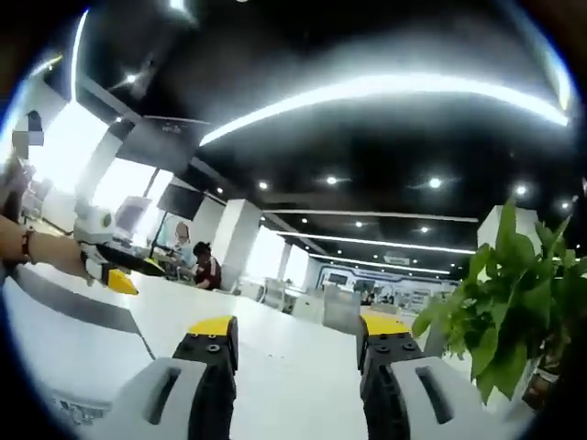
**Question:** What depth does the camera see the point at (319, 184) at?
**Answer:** Around 3.57m.

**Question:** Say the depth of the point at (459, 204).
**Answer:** Around 2.78m.

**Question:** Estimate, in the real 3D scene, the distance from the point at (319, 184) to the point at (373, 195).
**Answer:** Around 1.06m.

